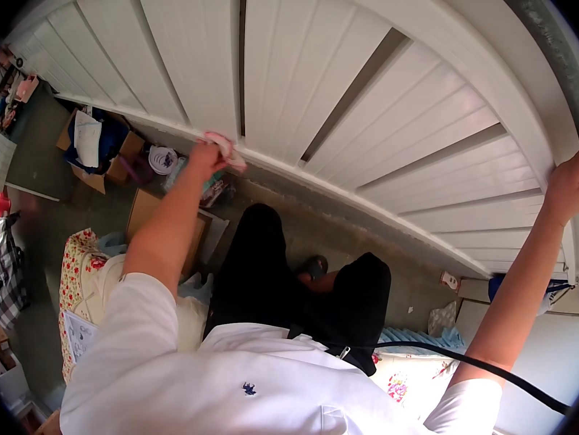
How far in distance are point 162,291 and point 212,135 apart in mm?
401

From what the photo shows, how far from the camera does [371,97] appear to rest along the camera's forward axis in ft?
0.747

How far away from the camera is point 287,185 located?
108.2 centimetres

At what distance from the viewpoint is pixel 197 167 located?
0.444 metres

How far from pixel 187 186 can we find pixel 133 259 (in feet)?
0.586

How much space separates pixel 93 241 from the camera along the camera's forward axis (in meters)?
0.536

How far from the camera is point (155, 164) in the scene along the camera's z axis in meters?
0.910

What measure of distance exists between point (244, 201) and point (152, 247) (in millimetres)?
812

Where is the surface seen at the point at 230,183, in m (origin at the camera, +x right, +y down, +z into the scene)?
(-0.264, -0.154, 0.966)

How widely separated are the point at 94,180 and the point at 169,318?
3.083ft

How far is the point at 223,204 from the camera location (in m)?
0.995

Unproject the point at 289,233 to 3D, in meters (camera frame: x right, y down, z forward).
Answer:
(-0.002, 0.080, 1.125)

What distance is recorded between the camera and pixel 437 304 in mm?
1256

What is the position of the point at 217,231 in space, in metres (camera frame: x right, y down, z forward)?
(-0.324, 0.065, 0.969)

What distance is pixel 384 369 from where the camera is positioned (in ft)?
1.954

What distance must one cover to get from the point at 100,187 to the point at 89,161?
0.443 ft

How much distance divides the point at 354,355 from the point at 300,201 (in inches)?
31.22

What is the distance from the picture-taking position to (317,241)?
1.141 meters
